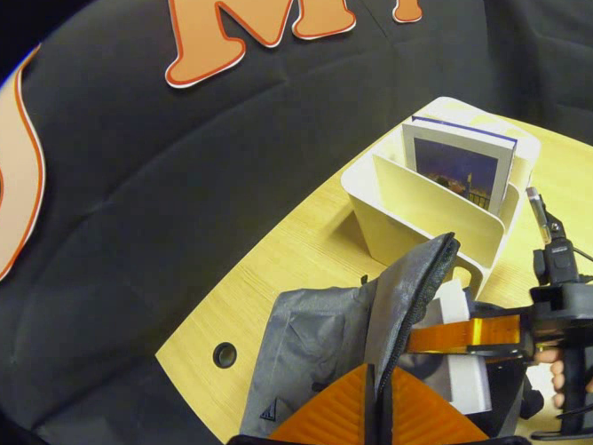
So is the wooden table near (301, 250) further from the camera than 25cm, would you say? Yep
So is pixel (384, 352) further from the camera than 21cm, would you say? Nope
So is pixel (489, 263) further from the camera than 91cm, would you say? Nope
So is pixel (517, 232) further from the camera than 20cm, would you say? Yep
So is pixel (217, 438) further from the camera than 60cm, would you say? Nope
